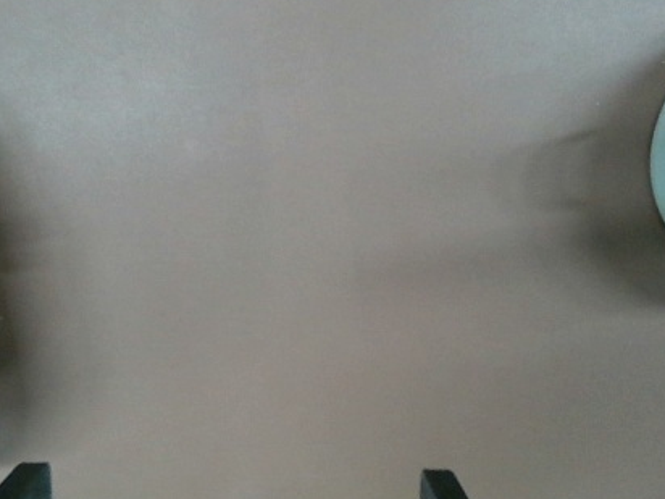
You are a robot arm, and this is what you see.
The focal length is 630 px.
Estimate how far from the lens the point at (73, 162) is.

58.7 cm

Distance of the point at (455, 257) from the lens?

62.8 cm

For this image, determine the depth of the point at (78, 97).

57.5 cm

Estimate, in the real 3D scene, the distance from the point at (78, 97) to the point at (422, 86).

32.3 cm

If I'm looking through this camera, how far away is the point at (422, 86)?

59.2 cm

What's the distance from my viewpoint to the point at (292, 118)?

59.1 cm

